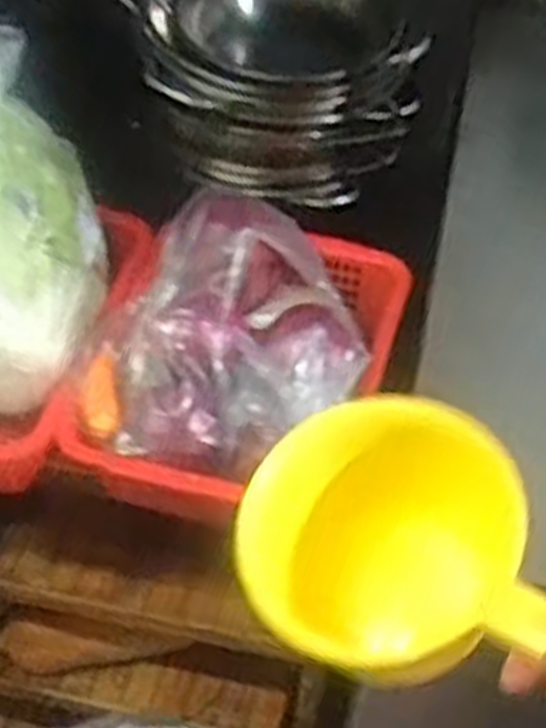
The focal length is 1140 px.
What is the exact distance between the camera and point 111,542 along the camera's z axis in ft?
3.875

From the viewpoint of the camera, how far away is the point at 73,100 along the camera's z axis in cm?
118.7

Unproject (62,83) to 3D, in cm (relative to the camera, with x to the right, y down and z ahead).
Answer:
(-21.5, -28.4, 117.2)

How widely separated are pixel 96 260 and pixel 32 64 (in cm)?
32.1

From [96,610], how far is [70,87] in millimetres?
528

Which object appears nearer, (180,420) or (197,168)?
(180,420)

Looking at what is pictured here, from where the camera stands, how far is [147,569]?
119.4cm

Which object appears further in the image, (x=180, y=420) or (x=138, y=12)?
(x=138, y=12)

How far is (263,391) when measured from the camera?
0.816 m

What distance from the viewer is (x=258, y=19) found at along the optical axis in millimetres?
1124

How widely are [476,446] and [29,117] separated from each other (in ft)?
1.423

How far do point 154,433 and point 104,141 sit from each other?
19.18 inches

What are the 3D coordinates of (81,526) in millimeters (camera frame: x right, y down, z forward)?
(-199, 169, 1172)

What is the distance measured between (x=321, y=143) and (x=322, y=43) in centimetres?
12.5

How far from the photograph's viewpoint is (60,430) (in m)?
0.838

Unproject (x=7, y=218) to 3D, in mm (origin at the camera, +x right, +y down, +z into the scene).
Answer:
(-193, -105, 835)

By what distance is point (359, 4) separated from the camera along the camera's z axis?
1099 mm

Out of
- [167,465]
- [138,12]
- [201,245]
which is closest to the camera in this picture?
[167,465]

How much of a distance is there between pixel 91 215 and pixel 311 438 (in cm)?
41.5

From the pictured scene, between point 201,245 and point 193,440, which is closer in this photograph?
point 193,440

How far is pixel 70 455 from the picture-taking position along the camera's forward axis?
2.759 ft

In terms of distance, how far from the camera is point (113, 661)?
121.1 cm

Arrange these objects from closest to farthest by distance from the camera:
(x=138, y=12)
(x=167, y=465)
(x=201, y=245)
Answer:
(x=167, y=465) → (x=201, y=245) → (x=138, y=12)
